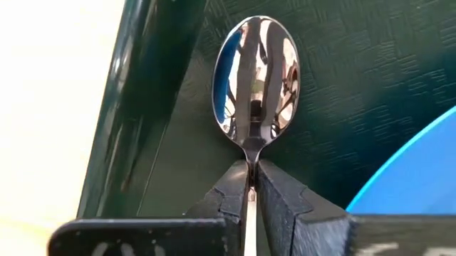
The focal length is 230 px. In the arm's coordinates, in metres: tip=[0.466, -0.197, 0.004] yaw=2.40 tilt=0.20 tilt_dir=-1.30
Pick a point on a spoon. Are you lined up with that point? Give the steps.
Spoon: pixel (255, 78)
Spot straight below the gripper: (254, 163)
Gap right in the image ≈ 0.000 m
Gap up in the image ≈ 0.041 m
Image right, in the arm's axes = (cos(yaw), sin(yaw)) = (cos(2.40), sin(2.40)) = (-0.737, 0.675)
Image up, in the arm's axes = (-sin(yaw), cos(yaw)) = (-0.675, -0.737)
Move = gap right · image right + gap up · image up = 0.000 · (-0.737, 0.675) + 0.041 · (-0.675, -0.737) = (-0.028, -0.030) m
New position = tip + move = (0.466, -0.197) + (-0.028, -0.030) = (0.438, -0.227) m
Length of the move = √((-0.028)² + (-0.030)²) = 0.041 m
Lined up (within 0.02 m)? 0.041 ≥ 0.02, so no
